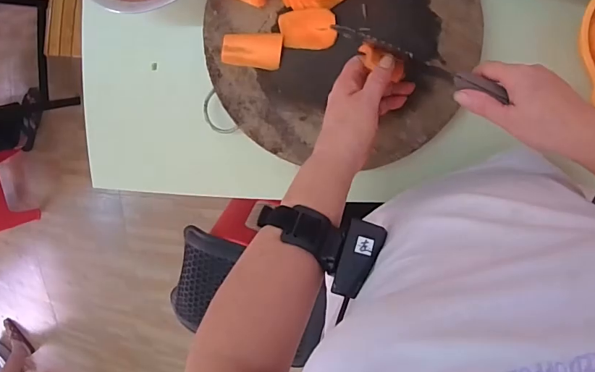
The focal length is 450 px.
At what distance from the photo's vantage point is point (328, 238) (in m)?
0.382

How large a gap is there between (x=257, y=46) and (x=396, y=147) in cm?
20.8

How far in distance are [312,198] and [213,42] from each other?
0.270m

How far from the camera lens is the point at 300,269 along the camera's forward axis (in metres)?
0.354

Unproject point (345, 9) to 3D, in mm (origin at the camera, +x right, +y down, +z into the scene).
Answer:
(53, -205, 487)

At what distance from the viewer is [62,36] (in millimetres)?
1148

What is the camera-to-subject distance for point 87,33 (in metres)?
0.622

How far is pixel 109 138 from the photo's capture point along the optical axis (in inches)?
26.48

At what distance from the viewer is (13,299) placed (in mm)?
1778

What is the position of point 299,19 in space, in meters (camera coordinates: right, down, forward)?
(-0.001, -0.195, 0.497)

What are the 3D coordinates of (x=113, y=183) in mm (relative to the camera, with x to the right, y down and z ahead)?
(-323, 5, 731)

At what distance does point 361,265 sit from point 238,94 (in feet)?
0.923

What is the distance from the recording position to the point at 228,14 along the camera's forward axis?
520 millimetres

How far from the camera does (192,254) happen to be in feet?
3.253

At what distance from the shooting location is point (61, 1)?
112.1 cm
